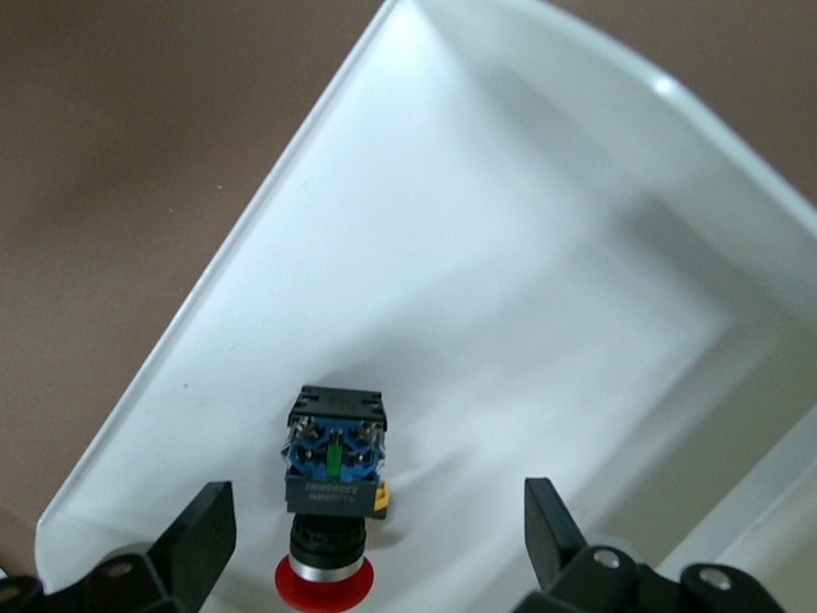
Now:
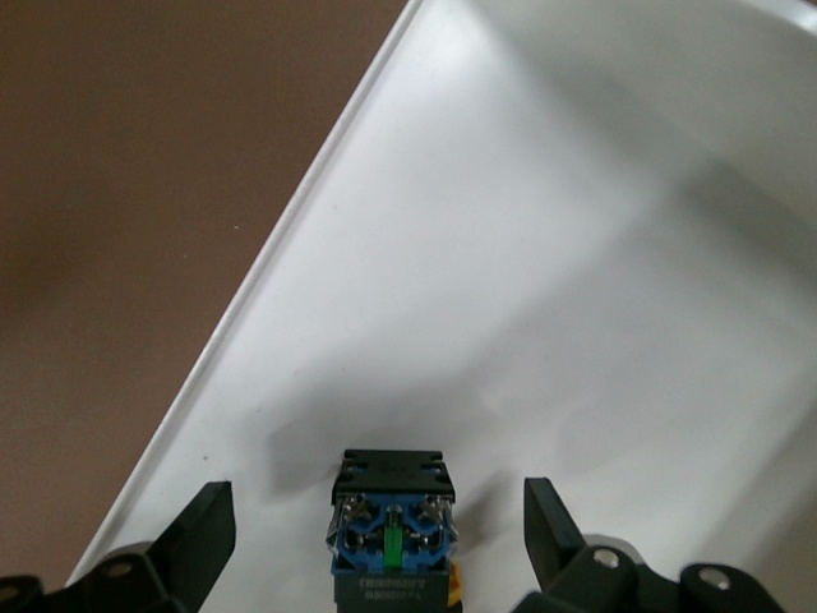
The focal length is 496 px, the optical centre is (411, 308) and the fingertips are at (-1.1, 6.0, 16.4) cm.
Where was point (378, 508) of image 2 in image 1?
[323, 430]
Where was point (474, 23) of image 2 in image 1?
[431, 40]
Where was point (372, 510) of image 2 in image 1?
[318, 430]
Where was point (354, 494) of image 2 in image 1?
[305, 418]
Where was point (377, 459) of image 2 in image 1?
[327, 394]
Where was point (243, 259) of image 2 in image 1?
[223, 218]
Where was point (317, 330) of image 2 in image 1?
[284, 286]
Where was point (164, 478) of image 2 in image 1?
[149, 400]
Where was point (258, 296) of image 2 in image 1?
[236, 254]
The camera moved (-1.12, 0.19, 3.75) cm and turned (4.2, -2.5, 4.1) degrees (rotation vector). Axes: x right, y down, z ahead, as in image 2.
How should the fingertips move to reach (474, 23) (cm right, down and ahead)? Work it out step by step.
Match in image 1: (431, 40)
Lens distortion: small
Without the rotation = (431, 40) rotated by (-4.2, 2.5, -4.1) degrees = (434, 83)
Parallax in y = 83 - 23 = 60 px
Pixels from centre = 83 - 308 = -225 px
Depth = (focal length * move down - pixels from centre * move ahead) / parallax = (496 * 0.19 - (-225) * 3.75) / 60 = (94.24 - (-843.75)) / 60 = 937.99 / 60 = 15.6 cm
Right of the camera = (x - centre x) * depth / focal length = (474 - 411) * 15.6 / 496 = 2.0 cm
Down from the camera = (y - centre y) * depth / focal length = (23 - 308) * 15.6 / 496 = -9.0 cm
Offset = (right, down, depth) - fingertips = (2.0, -9.0, 15.6) - (-1.1, 6.0, 16.4) = (3.1, -15.0, -0.8) cm
If I closed now, would that point be between the fingertips? no
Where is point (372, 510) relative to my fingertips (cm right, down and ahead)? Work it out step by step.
Match in image 1: (318, 430)
Lens distortion: small
Without the rotation = (318, 430) rotated by (-4.2, 2.5, -4.1) degrees = (349, 474)
Parallax in y = 474 - 510 = -36 px
Pixels from centre = 474 - 308 = 166 px
Depth = (focal length * move down - pixels from centre * move ahead) / parallax = (496 * 0.19 - 166 * 3.75) / (-36) = (94.24 - 622.5) / (-36) = -528.26 / (-36) = 14.7 cm
Right of the camera = (x - centre x) * depth / focal length = (372 - 411) * 14.7 / 496 = -1.2 cm
Down from the camera = (y - centre y) * depth / focal length = (510 - 308) * 14.7 / 496 = 6.0 cm
Offset = (right, down, depth) - fingertips = (-1.2, 6.0, 14.7) - (-1.1, 6.0, 16.4) = (-0.1, 0.0, -1.7) cm
If I closed now, would that point be between the fingertips? yes
